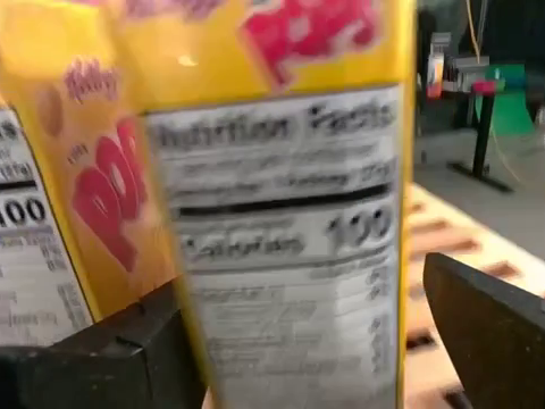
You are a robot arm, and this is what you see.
Prompt: Which half, bottom or top, does the yellow box @ (45,255) occupy after the frame is given a three-quarter turn clockwise?
Response: bottom

Prompt: To centre the yellow box @ (45,255) by extending the frame, which side should I extend, right or left?
Response: left

